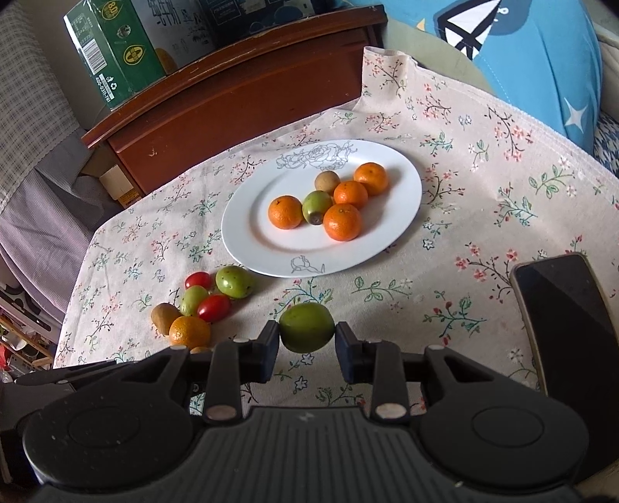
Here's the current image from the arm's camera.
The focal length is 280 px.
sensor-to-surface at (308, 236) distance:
257 mm
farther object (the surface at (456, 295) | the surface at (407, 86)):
the surface at (407, 86)
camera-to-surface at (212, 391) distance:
65 mm
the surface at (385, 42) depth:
323 mm
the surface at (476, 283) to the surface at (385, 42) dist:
366 mm
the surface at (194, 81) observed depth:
313 mm
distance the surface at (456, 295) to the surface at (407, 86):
282 mm
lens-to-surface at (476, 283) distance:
181 mm
